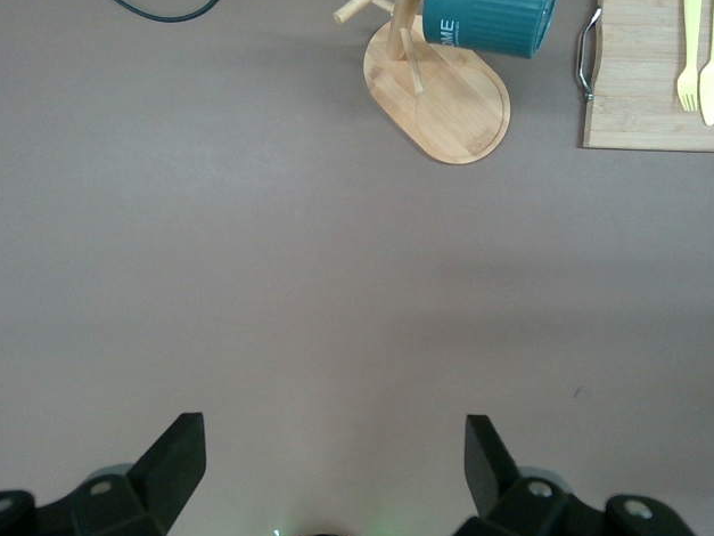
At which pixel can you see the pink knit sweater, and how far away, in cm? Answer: not in frame
How much distance lies between the spot at x=279, y=74 and the spot at x=380, y=452, point to point? Round it. Answer: 57 cm
Point to the cup, then give the depth in cm. Answer: x=491, y=23, 36 cm
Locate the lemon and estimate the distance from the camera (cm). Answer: not in this picture
What distance is the spot at x=198, y=147 from the camera at? Round it. Answer: 61 cm
